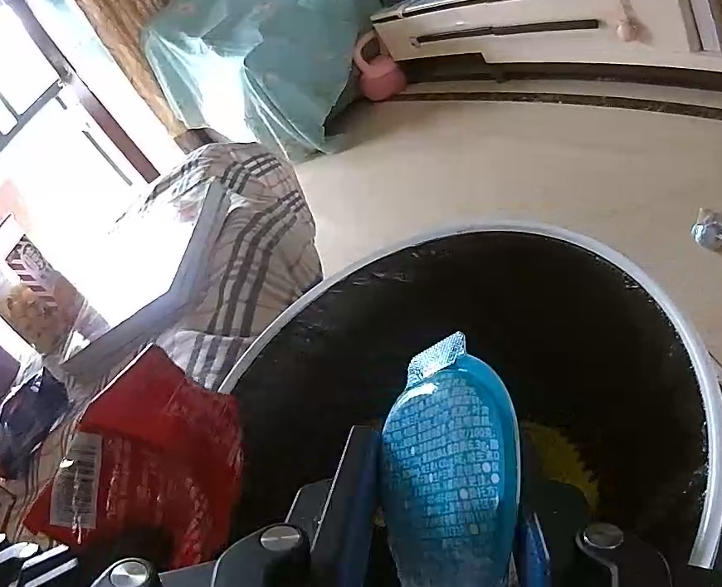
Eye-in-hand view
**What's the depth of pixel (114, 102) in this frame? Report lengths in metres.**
2.329 m

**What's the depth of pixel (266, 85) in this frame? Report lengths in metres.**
1.631 m

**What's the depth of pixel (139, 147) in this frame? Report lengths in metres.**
2.506 m

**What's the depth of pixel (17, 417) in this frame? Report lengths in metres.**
0.348 m

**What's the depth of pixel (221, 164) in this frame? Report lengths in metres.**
0.624 m

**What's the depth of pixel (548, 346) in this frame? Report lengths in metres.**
0.205 m

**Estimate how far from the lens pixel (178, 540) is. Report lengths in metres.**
0.132 m

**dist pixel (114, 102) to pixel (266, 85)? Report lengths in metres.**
1.234 m

